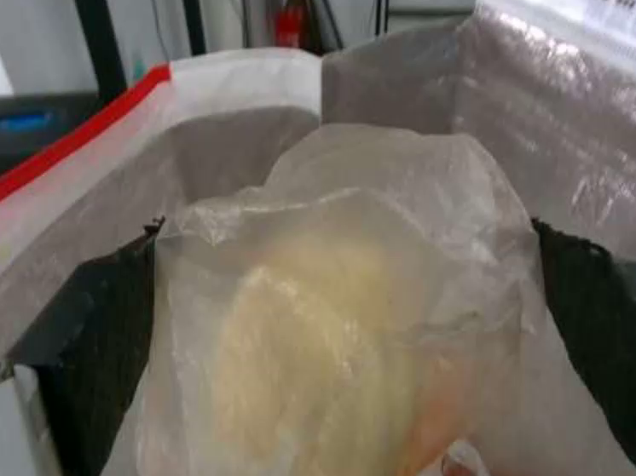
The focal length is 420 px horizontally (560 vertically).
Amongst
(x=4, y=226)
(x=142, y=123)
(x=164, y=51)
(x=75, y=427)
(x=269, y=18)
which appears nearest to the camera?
(x=75, y=427)

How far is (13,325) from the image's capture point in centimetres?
18.9

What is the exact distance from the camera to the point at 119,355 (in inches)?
3.69

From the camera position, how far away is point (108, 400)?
3.47 inches

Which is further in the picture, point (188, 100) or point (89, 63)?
point (89, 63)

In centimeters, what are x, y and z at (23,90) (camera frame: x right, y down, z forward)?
(-51.2, -19.2, 72.0)

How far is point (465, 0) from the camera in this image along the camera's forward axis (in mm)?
2654

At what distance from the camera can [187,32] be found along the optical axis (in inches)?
52.97

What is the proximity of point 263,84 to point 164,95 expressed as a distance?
0.06 m

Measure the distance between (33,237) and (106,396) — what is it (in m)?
0.15

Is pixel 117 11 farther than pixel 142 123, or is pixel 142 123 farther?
pixel 117 11

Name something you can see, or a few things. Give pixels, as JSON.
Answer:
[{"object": "crumpled clear plastic wrap", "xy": [338, 289]}]

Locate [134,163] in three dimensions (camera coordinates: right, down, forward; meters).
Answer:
(-0.102, -0.031, 0.231)

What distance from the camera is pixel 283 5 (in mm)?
2826

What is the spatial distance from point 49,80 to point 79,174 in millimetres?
713

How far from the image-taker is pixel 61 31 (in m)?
0.80

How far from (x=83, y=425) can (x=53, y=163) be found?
15.5 cm

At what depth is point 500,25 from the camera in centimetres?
24.8
